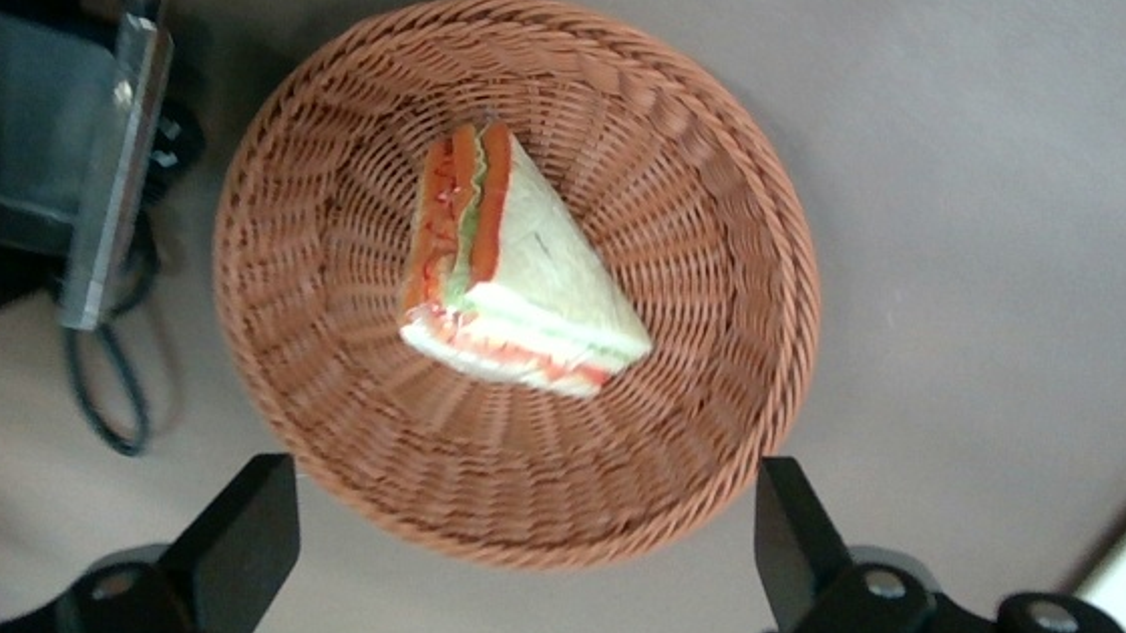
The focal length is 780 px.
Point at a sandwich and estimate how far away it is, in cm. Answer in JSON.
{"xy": [511, 298], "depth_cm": 29.1}
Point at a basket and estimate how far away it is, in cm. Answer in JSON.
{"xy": [489, 473], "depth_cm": 43.8}
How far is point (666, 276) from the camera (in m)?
0.399
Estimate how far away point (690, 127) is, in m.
0.354
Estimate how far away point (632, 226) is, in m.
0.392
